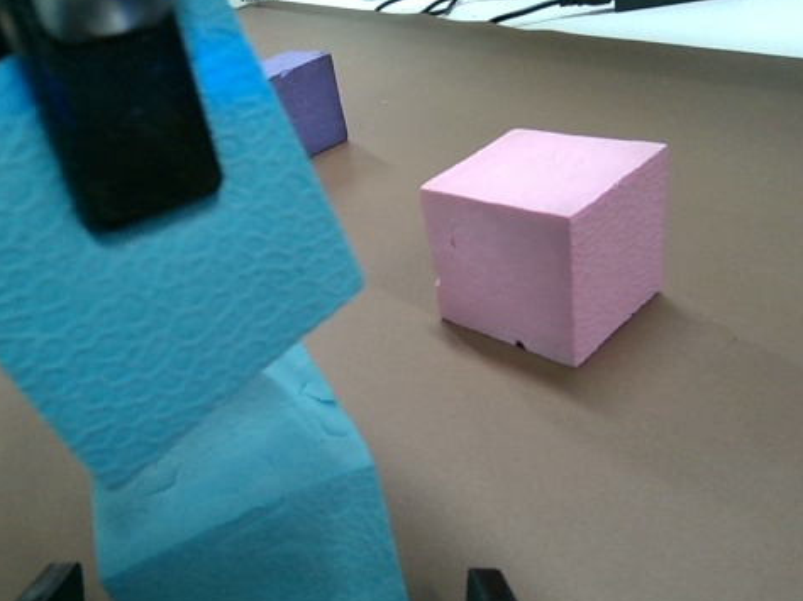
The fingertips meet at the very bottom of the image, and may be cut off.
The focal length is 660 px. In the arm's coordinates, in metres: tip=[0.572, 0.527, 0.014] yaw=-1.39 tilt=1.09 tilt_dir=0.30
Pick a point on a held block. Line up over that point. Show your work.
Held block: at (102, 290)
Where the gripper would land: (281, 581)
Offset right in the picture ~ -0.006 m
Offset up in the picture ~ -0.006 m (measured in the arm's xy plane; from this camera angle, the point appears above the landing spot)
Picture right, in the arm's axes = (cos(yaw), sin(yaw)) = (cos(-1.39), sin(-1.39)) = (0.180, -0.984)
Picture up, in the arm's axes = (-sin(yaw), cos(yaw)) = (0.984, 0.180)
Move = offset right * picture right + offset up * picture up = -0.006 * (0.180, -0.984) + (-0.006) * (0.984, 0.180) = (-0.007, 0.005) m
Target = tip + move = (0.572, 0.527) + (-0.007, 0.005) = (0.565, 0.532) m
Distance to move = sqrt((-0.007)**2 + 0.005**2) = 0.009 m
Lined up before the move (within 0.02 m)? 0.009 < 0.02, so yes
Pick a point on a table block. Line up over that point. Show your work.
Table block: at (253, 571)
Where the gripper would land: (281, 581)
Offset right in the picture ~ -0.002 m
Offset up in the picture ~ -0.010 m
Picture right, in the arm's axes = (cos(yaw), sin(yaw)) = (cos(-1.39), sin(-1.39)) = (0.180, -0.984)
Picture up, in the arm's axes = (-sin(yaw), cos(yaw)) = (0.984, 0.180)
Move = offset right * picture right + offset up * picture up = -0.002 * (0.180, -0.984) + (-0.010) * (0.984, 0.180) = (-0.010, 0.000) m
Target = tip + move = (0.572, 0.527) + (-0.010, 0.000) = (0.562, 0.527) m
Distance to move = sqrt((-0.010)**2 + 0.000**2) = 0.010 m
Lined up before the move (within 0.02 m)? 0.010 < 0.02, so yes
